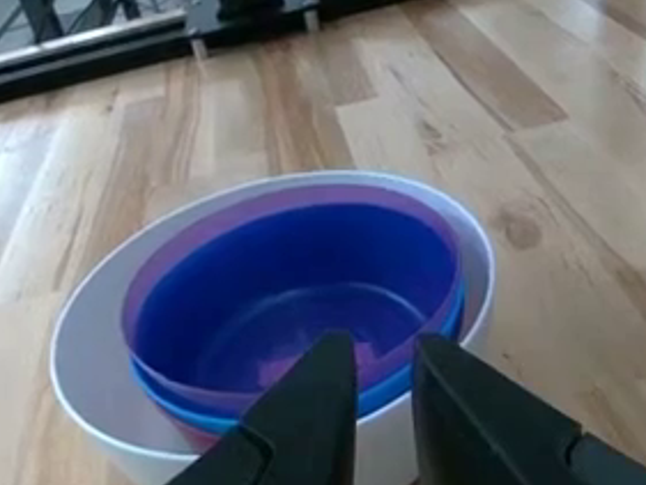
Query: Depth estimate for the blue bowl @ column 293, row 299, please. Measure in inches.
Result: 13 in
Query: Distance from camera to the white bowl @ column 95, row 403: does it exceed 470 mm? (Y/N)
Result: N
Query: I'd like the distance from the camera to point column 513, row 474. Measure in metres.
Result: 0.07 m
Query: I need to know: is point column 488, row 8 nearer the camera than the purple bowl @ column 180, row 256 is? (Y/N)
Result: N
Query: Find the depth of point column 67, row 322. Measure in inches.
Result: 11 in
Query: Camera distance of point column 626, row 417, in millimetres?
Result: 278 mm
